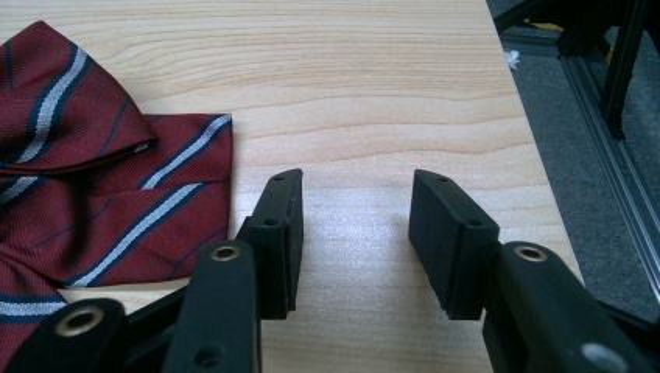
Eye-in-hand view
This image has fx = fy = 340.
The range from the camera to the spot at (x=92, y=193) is eleven centimetres.
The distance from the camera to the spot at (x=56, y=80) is eleven centimetres.
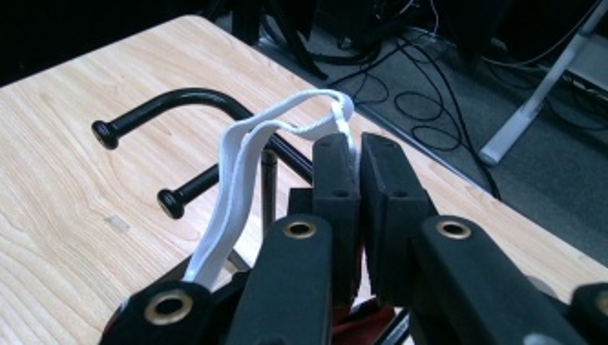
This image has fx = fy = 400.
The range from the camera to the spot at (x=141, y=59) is forty-nine centimetres.
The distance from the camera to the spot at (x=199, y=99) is nineteen centimetres.
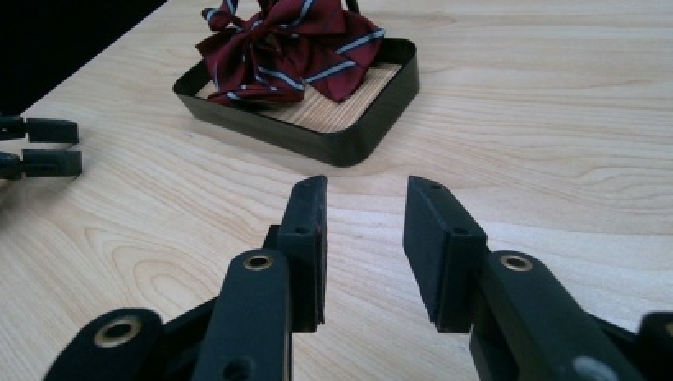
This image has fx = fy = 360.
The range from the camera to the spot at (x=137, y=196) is twenty-eight centimetres.
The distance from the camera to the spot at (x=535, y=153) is nineteen centimetres.
